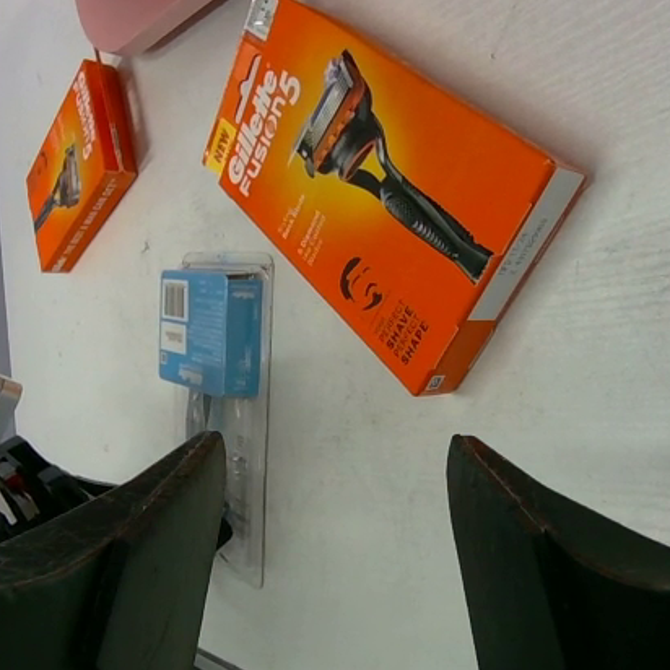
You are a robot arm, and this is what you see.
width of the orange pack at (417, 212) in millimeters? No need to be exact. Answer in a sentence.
The breadth of the orange pack at (417, 212) is about 97 mm.

